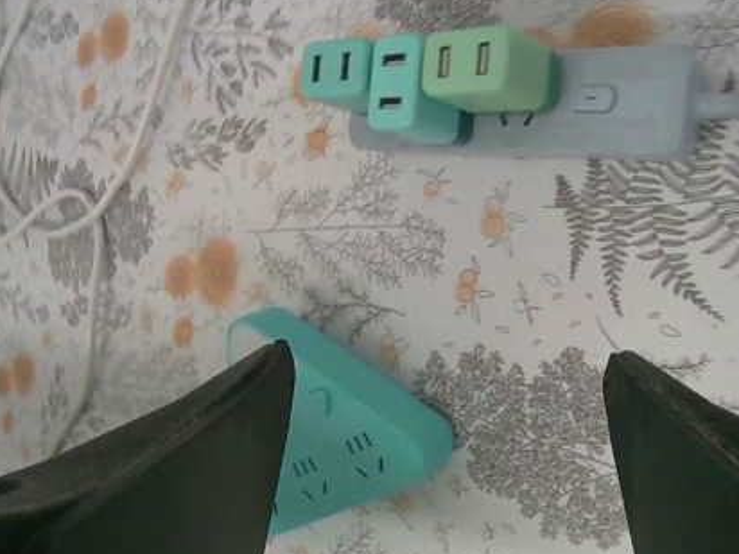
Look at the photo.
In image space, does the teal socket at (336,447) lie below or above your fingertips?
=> Below
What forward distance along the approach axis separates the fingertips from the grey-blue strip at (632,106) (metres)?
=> Approx. 0.152 m
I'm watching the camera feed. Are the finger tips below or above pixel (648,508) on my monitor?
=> Above
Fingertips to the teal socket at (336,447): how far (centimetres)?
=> Approx. 22.9 cm
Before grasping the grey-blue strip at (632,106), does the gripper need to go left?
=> No
